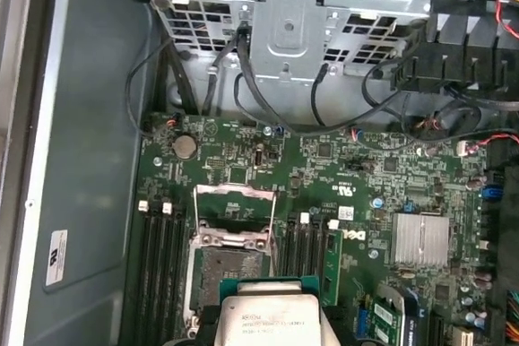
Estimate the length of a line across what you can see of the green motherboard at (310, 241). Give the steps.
True size ≈ 30.2 cm
Edge pixels: (131, 232), (479, 250)
Size in the image = √((479 - 131)² + (250 - 232)²) = 348 px
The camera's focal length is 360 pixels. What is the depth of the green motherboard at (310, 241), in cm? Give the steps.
Depth = focal length × true size / size in the image = 360 × 30.2 / 348 = 31.2 cm
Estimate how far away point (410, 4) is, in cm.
23.9
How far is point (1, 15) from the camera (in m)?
0.351
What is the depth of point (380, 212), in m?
0.305
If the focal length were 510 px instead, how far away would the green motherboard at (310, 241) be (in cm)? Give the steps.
Depth = focal length × true size / size in the image = 510 × 30.2 / 348 = 44.3 cm
